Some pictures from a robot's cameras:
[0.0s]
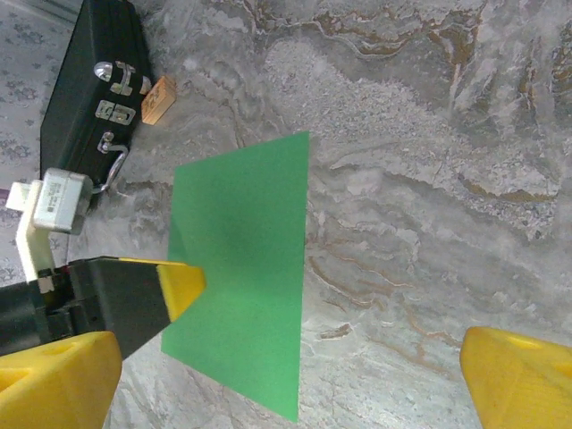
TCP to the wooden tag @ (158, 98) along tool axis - 349 mm
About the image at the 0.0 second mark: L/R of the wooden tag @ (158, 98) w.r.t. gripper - left
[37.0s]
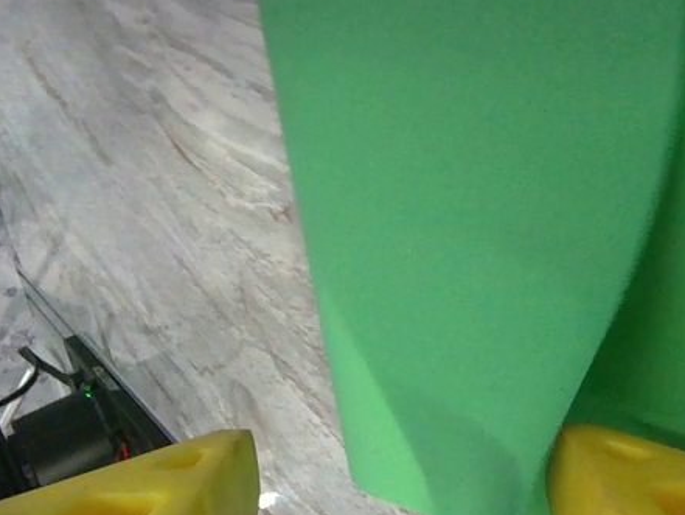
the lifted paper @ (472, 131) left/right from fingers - 12 mm to the right
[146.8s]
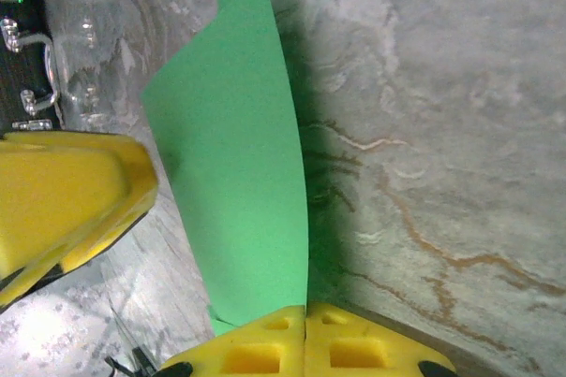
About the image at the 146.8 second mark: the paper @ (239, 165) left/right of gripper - left
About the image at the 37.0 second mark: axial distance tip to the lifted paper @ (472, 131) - 32 mm
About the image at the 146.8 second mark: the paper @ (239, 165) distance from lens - 112 mm
